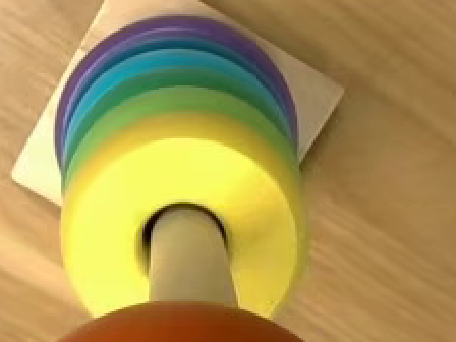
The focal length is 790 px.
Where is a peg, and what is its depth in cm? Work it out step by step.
Position in the image: (188, 253)
Opposite edges: (147, 256), (229, 256)
Size in the image = 229 - 147 = 82 px
Physical size: about 1.4 cm
Depth = focal length * physical size / size in the image = 790 * 1.4 / 82 = 13.5 cm
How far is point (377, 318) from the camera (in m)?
0.30
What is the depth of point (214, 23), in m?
0.25
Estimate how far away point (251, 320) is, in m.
0.09
